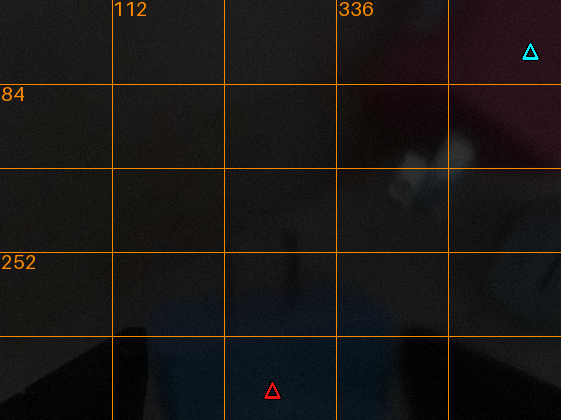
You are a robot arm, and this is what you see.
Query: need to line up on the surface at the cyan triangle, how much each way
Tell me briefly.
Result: I'd say 3.7 cm to the right and 5.7 cm up.
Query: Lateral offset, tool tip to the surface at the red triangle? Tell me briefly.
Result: That's 0.2 cm to the left.
